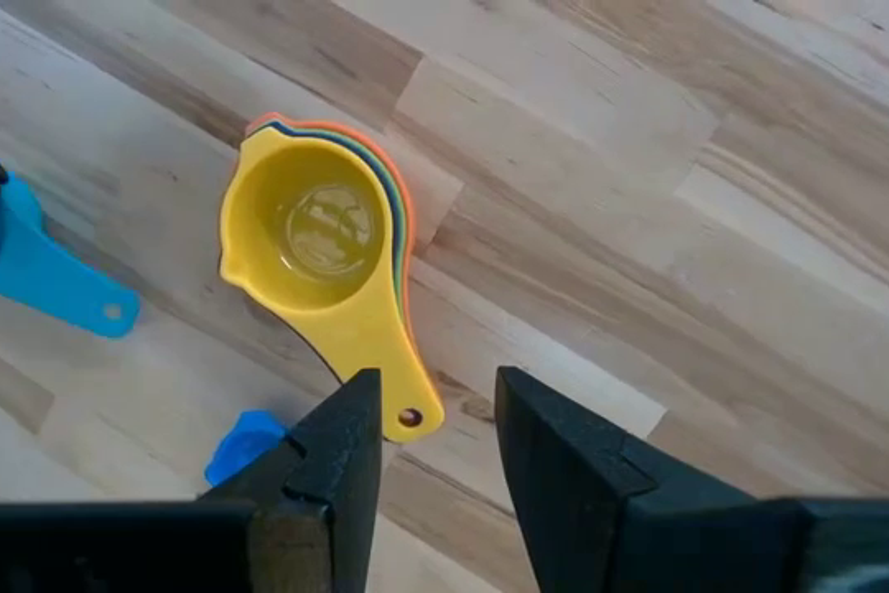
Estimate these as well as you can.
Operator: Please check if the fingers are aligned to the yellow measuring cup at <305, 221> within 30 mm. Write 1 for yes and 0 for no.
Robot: 0
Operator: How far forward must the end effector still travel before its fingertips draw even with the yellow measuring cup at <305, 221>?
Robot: about 0.158 m
